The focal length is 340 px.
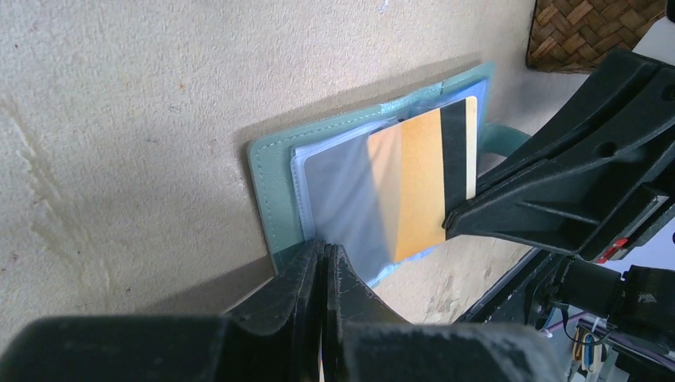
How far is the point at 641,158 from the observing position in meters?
0.166

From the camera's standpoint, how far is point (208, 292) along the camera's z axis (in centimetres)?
12.7

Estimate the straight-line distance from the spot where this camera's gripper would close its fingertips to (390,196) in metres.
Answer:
0.044

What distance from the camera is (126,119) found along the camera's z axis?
3.76 inches

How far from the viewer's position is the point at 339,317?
7.2cm

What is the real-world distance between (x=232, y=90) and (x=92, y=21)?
40mm

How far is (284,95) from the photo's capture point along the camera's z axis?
0.127 meters

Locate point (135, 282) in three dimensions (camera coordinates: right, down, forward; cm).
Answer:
(-6.6, 2.9, 10.9)

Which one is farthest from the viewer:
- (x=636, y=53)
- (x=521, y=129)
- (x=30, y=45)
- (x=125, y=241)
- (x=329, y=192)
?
(x=521, y=129)

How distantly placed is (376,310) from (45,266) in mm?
90

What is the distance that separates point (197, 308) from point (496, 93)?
22.3 centimetres

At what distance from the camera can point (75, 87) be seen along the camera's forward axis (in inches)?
3.41

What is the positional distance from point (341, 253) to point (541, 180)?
11.5 centimetres

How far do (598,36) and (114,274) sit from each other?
0.287 meters

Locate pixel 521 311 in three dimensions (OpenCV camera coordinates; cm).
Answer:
(21.8, 14.4, 41.2)

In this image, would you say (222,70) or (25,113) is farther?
(222,70)

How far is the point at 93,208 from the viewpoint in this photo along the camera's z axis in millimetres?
96

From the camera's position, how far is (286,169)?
5.20 inches

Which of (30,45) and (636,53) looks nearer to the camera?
(30,45)

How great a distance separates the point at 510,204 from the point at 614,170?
55 millimetres

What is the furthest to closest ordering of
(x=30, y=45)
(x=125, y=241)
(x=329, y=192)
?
(x=329, y=192), (x=125, y=241), (x=30, y=45)

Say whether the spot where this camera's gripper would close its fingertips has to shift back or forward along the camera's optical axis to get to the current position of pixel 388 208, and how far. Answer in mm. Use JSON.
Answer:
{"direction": "forward", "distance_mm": 24}

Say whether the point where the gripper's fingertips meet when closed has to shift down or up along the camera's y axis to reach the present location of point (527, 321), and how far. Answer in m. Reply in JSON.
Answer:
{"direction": "down", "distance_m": 0.138}

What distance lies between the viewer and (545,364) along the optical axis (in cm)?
3.0

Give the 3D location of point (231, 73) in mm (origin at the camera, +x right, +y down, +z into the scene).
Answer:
(-36, -39, 112)

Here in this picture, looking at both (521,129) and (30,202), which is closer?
(30,202)

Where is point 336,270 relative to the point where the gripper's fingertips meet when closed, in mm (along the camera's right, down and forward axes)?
(6, 0, -43)
